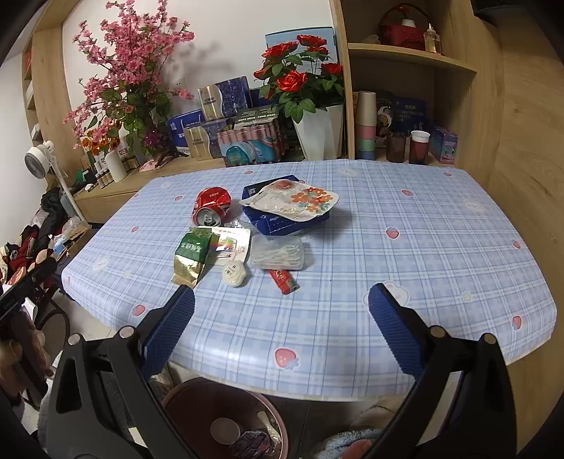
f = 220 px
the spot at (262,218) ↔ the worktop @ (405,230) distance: 10.3 inches
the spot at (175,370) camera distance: 24.1 inches
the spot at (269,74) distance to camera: 20.2 inches
